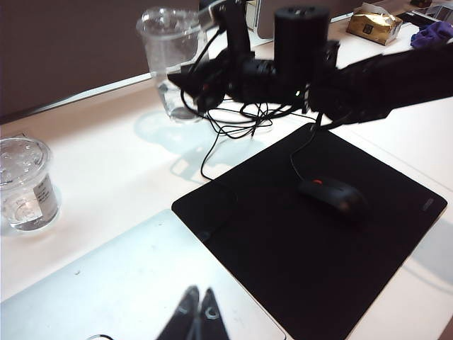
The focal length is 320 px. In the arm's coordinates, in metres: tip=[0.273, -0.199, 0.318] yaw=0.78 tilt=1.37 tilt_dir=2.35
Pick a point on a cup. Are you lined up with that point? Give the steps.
Cup: pixel (29, 200)
Going straight down, the gripper lands: below the image
Offset right in the image ≈ -0.235 m
Offset up in the image ≈ 0.224 m
Image right, in the arm's axes = (cos(yaw), sin(yaw)) = (cos(0.78), sin(0.78)) = (0.711, 0.703)
Image up, in the arm's axes = (-sin(yaw), cos(yaw)) = (-0.703, 0.711)
Move = offset right · image right + offset up · image up = -0.235 · (0.711, 0.703) + 0.224 · (-0.703, 0.711) = (-0.325, -0.006) m
Target = tip + move = (0.273, -0.199) + (-0.325, -0.006) = (-0.052, -0.205) m
Length of the move = √((-0.325)² + (-0.006)²) = 0.325 m
Lined up (within 0.02 m)? 0.325 ≥ 0.02, so no
